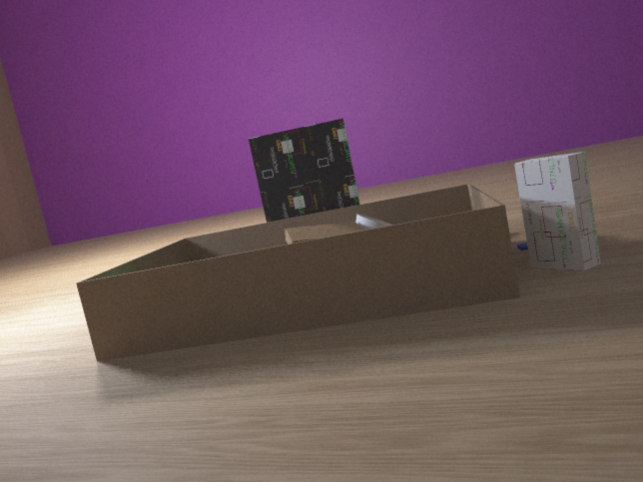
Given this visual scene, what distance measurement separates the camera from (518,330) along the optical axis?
599 mm

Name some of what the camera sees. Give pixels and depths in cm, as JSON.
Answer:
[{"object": "box", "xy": [558, 213], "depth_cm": 77.9}]

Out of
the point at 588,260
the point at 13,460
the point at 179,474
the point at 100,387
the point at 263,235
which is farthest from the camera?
the point at 263,235

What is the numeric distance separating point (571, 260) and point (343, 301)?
323 mm

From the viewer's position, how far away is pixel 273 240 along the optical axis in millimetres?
1157

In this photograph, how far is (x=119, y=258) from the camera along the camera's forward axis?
231.6cm

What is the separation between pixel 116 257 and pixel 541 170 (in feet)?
6.578

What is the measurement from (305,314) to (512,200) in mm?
1070

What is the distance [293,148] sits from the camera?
1.137m

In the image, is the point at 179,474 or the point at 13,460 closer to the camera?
the point at 179,474

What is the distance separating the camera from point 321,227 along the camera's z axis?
3.294 feet

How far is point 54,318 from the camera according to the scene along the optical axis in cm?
123.7

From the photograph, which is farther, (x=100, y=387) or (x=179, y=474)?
(x=100, y=387)

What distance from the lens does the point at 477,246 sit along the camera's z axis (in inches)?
27.83

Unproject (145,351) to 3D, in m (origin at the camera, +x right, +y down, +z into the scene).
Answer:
(-0.254, 0.160, 0.801)

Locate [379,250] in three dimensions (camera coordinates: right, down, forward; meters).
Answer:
(0.076, 0.013, 0.726)

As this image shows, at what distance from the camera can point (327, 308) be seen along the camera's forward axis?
75.0 cm

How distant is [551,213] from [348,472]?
53.6 centimetres
